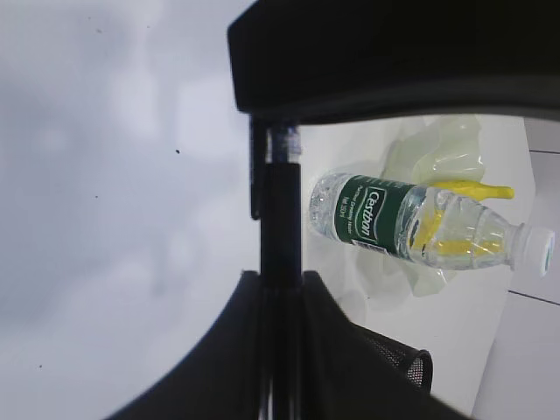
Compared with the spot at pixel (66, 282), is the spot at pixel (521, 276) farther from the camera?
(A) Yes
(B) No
(A)
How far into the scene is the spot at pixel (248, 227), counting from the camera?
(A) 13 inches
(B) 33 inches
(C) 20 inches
(A)
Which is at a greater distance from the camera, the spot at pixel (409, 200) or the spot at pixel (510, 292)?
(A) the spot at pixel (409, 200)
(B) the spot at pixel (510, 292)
(B)
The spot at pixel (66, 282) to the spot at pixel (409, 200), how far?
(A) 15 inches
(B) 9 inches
(B)
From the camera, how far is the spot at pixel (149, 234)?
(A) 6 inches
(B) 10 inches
(B)
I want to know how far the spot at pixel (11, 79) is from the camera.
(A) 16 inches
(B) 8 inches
(B)
